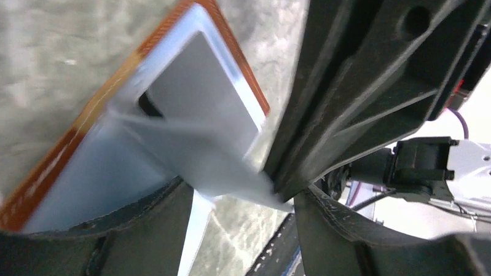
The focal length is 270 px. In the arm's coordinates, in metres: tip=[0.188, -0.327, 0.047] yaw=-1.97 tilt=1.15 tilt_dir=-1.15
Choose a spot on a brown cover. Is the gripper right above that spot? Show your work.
Brown cover: pixel (15, 212)
Spot straight below the gripper: (198, 169)
Error right in the image ≈ -0.091 m
Error up in the image ≈ 0.002 m
Image right, in the arm's axes = (cos(yaw), sin(yaw)) = (cos(-1.97), sin(-1.97)) = (-0.389, -0.921)
Image up, in the arm's axes = (-sin(yaw), cos(yaw)) = (0.921, -0.389)
Move = error right * image right + error up * image up = -0.091 * (-0.389, -0.921) + 0.002 * (0.921, -0.389) = (0.037, 0.083) m
Target = tip + move = (0.188, -0.327) + (0.037, 0.083) = (0.225, -0.244) m
Length of the move = sqrt(0.037^2 + 0.083^2) = 0.091 m
Lined up (within 0.02 m)? 0.091 >= 0.02, so no
